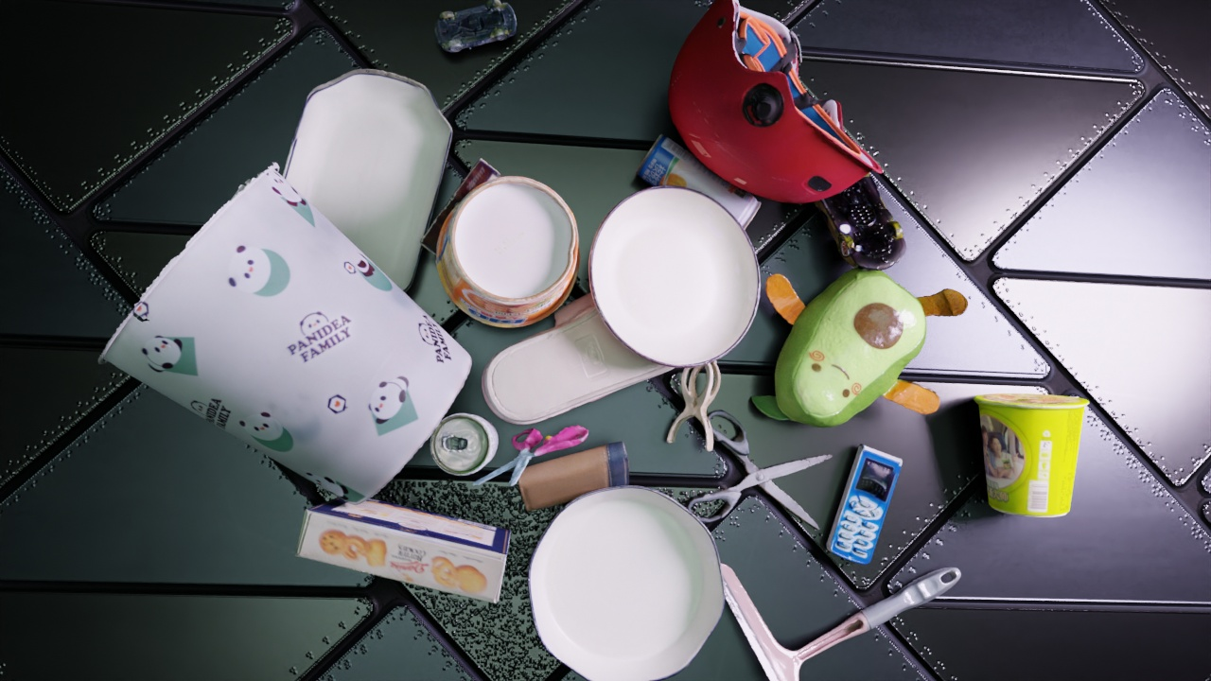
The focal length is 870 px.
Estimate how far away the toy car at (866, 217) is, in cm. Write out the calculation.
Edges: (845, 189), (888, 268)
Real size across the line of sight ≈ 9.9 cm
Apparent size = √((888 - 845)² + (268 - 189)²) = 90 px
Distance from the camera = focal length · real size / apparent size = 870 · 9.9 / 90 = 95.7 cm
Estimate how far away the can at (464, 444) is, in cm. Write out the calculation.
Edges: (429, 444), (498, 444)
Real size across the line of sight ≈ 6.8 cm
Apparent size = 498 - 429 = 69 px
Distance from the camera = focal length · real size / apparent size = 870 · 6.8 / 69 = 85.7 cm
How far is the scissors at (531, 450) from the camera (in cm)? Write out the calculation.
Edges: (474, 486), (570, 426)
Real size across the line of sight ≈ 11.5 cm
Apparent size = √((570 - 474)² + (486 - 426)²) = 113 px
Distance from the camera = focal length · real size / apparent size = 870 · 11.5 / 113 = 88.5 cm
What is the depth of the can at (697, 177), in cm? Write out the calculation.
Edges: (647, 153), (750, 223)
Real size across the line of sight ≈ 13.7 cm
Apparent size = √((750 - 647)² + (223 - 153)²) = 125 px
Distance from the camera = focal length · real size / apparent size = 870 · 13.7 / 125 = 95.4 cm
